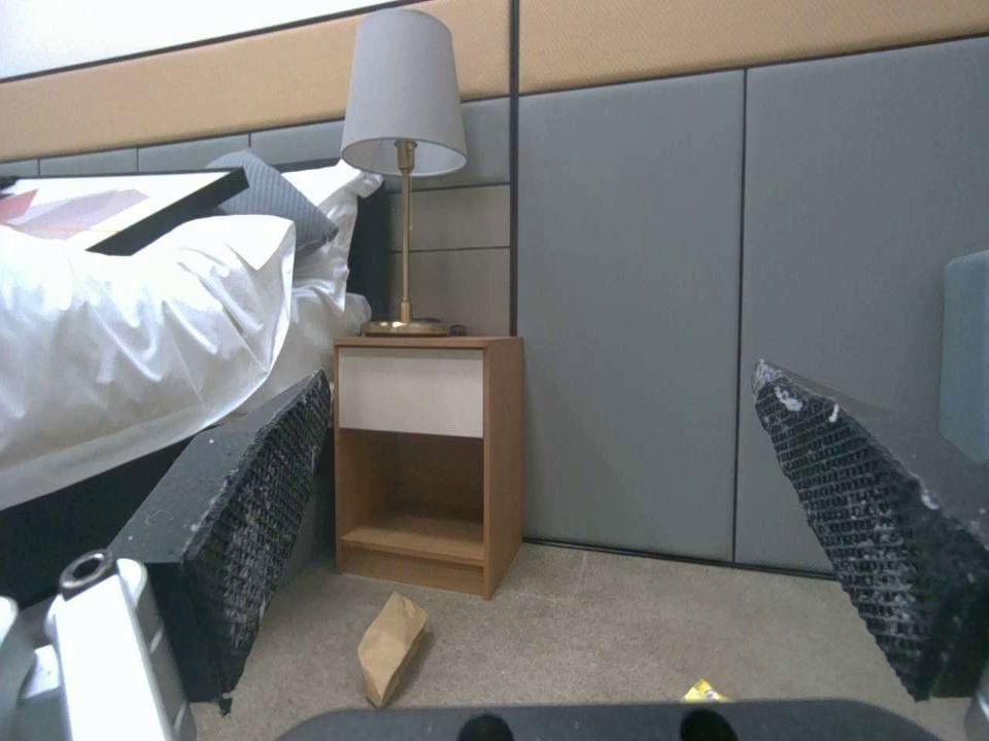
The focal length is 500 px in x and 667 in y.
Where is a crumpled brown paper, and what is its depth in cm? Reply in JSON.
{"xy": [389, 646], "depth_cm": 80.1}
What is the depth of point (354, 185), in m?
1.323
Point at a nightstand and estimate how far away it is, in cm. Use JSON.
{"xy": [427, 464], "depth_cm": 141.1}
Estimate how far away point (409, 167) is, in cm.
122.8
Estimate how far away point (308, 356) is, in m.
1.109
